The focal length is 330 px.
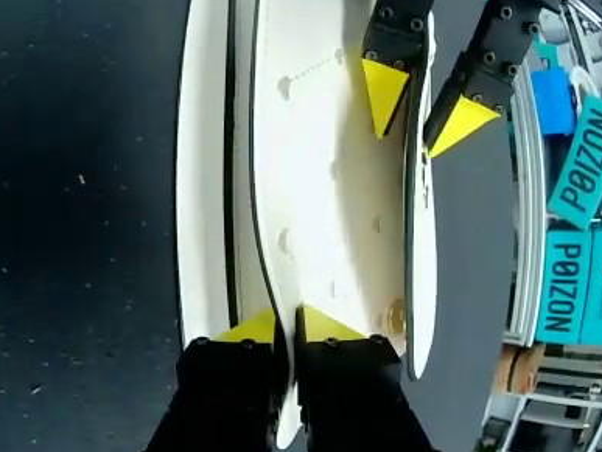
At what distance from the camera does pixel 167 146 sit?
0.121m

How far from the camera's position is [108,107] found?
0.104 metres

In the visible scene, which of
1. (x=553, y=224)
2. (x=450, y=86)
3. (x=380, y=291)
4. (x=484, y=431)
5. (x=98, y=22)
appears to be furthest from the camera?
(x=484, y=431)

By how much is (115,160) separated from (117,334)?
68 mm

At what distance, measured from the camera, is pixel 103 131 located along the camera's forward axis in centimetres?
10.4

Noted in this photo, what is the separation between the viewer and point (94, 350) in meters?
0.105

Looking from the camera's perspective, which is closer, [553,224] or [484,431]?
[553,224]

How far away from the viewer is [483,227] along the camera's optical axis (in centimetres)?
33.8

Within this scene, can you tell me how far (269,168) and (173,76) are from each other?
0.215ft

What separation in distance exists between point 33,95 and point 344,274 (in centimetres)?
14.2

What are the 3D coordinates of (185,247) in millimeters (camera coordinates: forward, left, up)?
(127, 46, -10)

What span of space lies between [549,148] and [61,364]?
108.2 cm

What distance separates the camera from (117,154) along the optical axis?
0.356 ft

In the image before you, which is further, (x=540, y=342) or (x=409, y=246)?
(x=540, y=342)

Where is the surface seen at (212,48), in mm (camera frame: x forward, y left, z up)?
(127, 40, 78)

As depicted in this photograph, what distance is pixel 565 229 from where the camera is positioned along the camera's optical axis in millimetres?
716

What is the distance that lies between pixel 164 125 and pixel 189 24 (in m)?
0.049

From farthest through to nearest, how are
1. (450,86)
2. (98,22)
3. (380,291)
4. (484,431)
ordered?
(484,431)
(380,291)
(450,86)
(98,22)

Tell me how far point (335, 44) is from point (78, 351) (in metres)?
0.160

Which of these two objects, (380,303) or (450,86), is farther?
(380,303)

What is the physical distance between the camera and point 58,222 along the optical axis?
0.314 ft

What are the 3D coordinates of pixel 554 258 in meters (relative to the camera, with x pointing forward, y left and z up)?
(0.744, -0.732, -0.122)

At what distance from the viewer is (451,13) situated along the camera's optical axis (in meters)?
0.301
